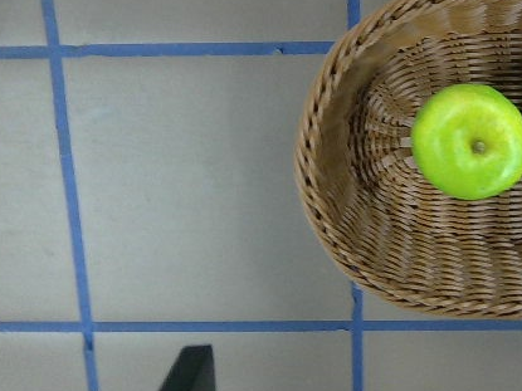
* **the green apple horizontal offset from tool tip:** Right 7.0 centimeters.
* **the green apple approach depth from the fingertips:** 23.1 centimeters.
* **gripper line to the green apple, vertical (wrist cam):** Up 3.6 centimeters.
